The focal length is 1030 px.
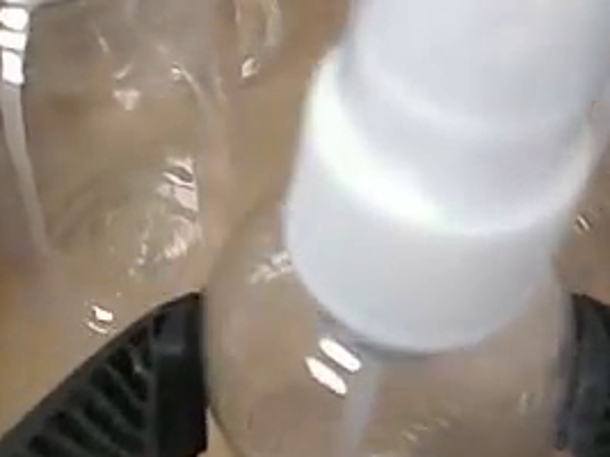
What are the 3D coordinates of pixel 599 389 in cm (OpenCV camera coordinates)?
(3.1, 1.7, 11.0)

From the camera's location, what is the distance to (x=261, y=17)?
23.7 cm

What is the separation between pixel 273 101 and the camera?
23.0cm

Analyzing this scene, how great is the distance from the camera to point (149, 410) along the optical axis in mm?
109

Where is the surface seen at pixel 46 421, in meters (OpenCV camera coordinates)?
(-0.025, 0.019, 0.104)

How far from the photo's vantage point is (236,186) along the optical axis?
0.219 metres

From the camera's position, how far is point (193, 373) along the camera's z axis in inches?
4.66

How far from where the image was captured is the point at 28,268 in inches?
8.07

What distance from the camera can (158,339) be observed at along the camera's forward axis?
0.119 meters

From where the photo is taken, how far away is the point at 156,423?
11.0 centimetres

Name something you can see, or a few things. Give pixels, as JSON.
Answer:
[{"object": "bottle", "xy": [389, 414]}]
